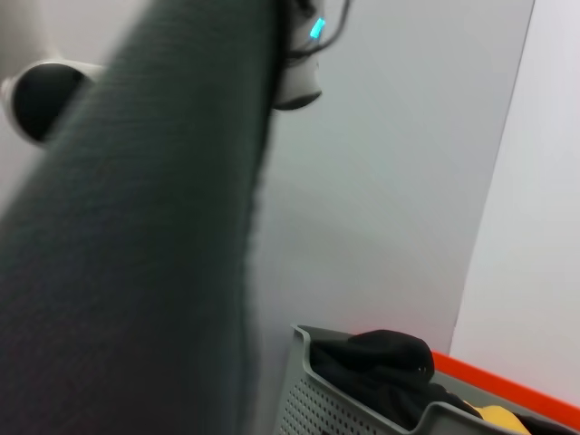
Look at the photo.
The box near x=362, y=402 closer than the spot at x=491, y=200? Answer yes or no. Yes.
